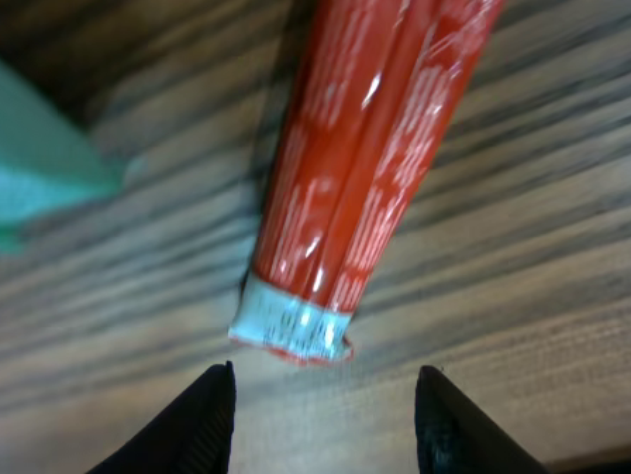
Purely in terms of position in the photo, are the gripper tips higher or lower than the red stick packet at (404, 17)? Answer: Lower.
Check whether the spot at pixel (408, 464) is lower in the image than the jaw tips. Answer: Yes.
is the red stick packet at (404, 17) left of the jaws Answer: No.
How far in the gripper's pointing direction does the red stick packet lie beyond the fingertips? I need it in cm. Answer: 1.6
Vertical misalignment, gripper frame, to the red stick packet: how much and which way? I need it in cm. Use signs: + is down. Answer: -7.0
